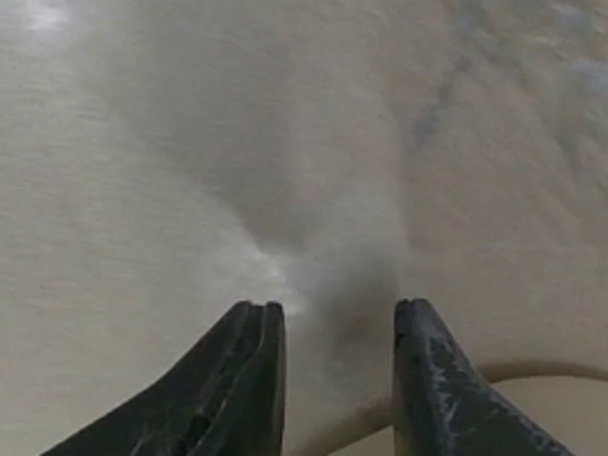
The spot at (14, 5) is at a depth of 0.147 m.
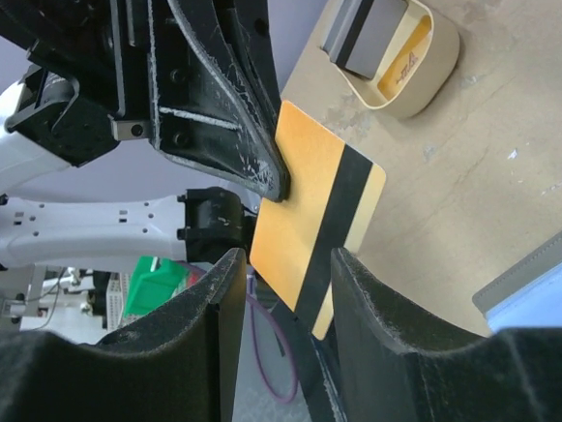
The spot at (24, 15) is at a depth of 0.228 m.
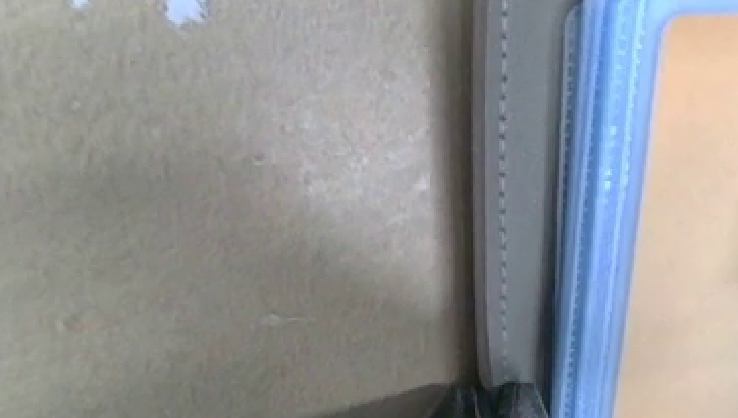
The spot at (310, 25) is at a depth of 0.116 m.
